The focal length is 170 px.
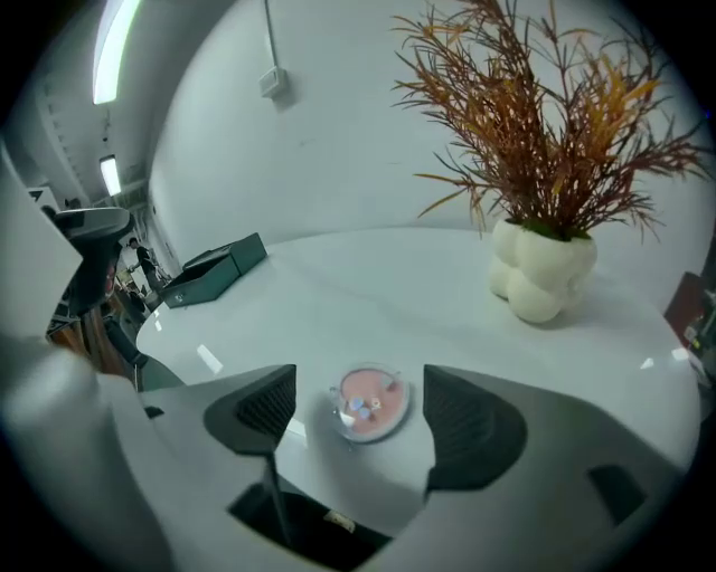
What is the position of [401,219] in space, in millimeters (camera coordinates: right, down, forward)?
(126, -185, 456)

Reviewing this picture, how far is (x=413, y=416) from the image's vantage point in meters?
0.084

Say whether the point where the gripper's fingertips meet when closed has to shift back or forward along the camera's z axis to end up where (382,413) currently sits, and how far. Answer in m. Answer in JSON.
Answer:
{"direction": "back", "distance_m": 0.018}

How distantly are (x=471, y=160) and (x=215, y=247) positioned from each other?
1.551m

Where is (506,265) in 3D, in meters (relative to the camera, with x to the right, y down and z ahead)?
(0.135, -0.017, 0.123)

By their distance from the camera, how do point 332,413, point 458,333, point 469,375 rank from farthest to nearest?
point 458,333 > point 332,413 > point 469,375

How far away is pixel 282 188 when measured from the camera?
552mm

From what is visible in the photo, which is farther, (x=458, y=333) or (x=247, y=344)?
(x=247, y=344)

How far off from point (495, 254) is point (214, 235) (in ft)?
4.775

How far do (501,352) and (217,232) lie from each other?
4.597 feet

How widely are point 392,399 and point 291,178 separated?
668 mm

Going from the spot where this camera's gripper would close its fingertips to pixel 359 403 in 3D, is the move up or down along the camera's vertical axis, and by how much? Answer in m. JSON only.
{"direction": "down", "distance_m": 0.026}

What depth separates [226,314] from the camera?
0.768ft

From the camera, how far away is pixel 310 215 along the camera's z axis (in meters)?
0.571

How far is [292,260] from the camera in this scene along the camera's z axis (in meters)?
0.389

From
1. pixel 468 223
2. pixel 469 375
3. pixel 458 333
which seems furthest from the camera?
pixel 468 223

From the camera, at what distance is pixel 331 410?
0.096 m

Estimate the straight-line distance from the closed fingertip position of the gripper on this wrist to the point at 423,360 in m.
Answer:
0.058

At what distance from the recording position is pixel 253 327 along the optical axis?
0.630 ft

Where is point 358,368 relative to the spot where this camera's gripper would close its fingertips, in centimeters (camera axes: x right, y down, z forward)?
(0.8, 1.0, 1.2)

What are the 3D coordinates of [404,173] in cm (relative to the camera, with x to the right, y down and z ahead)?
(12.4, -28.8, 38.4)

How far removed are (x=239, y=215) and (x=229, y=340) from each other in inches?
32.63

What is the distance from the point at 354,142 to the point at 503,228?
1.495ft

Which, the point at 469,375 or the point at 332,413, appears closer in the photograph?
the point at 469,375

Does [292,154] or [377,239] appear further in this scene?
[292,154]

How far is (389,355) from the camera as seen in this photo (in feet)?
0.415

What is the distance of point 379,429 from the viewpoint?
0.081 meters
